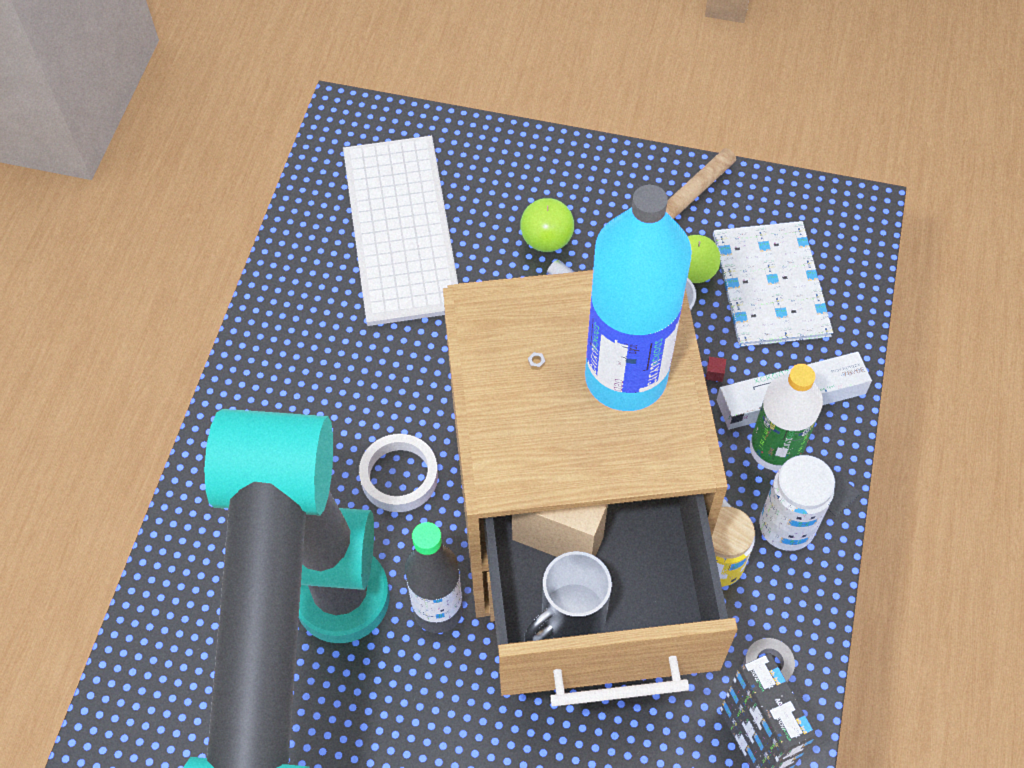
<question>Measure how far the book located at 772,284 and the bottle located at 433,581 are from each other. Roughly is fine.</question>
<answer>0.7m</answer>
<question>What's the camera depth reading for the book located at 772,284? Roughly is fine.</question>
<answer>1.9m</answer>
<question>Order the spot at pixel 318,36 and the mug located at 572,593 by distance to the camera: which is closest?</question>
<answer>the mug located at 572,593</answer>
